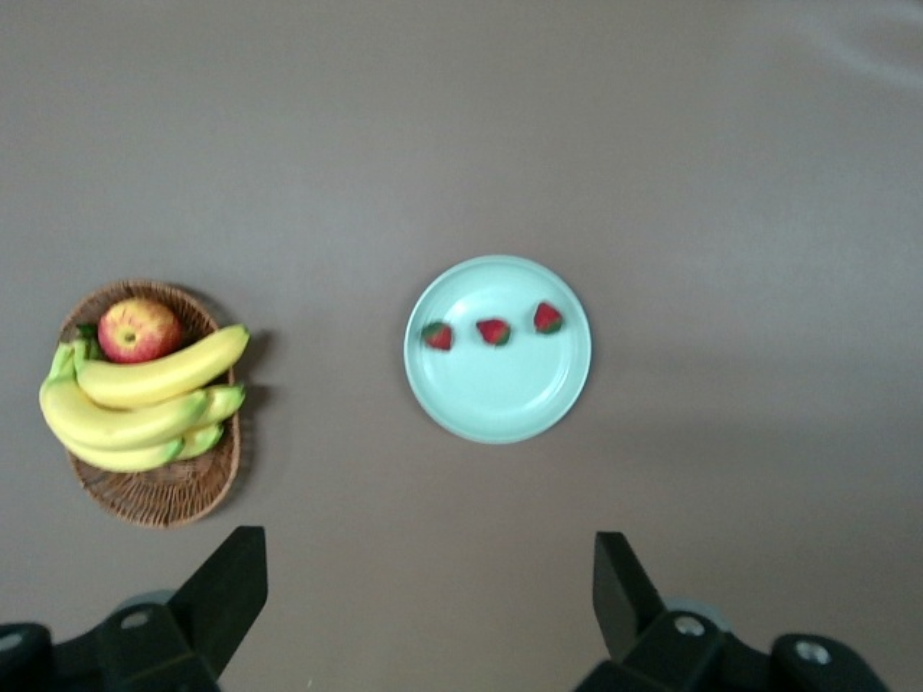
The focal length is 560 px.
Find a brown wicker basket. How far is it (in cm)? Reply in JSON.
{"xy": [162, 495], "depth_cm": 64.8}
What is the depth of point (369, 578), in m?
0.658
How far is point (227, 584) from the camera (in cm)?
12.6
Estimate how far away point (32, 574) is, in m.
0.678
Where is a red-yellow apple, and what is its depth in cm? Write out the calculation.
Pixel: (139, 329)
Opposite edges: (128, 298), (149, 361)
Span in the image = √((149 - 128)² + (361 - 298)²) = 66 px
Real span ≈ 6.8 cm
Distance = focal length × real span / span in the image = 560 × 6.8 / 66 = 57.7 cm
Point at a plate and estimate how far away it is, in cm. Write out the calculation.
Pixel: (498, 402)
Opposite edges: (403, 349), (592, 349)
Span in the image = 592 - 403 = 189 px
Real span ≈ 20.1 cm
Distance = focal length × real span / span in the image = 560 × 20.1 / 189 = 59.6 cm
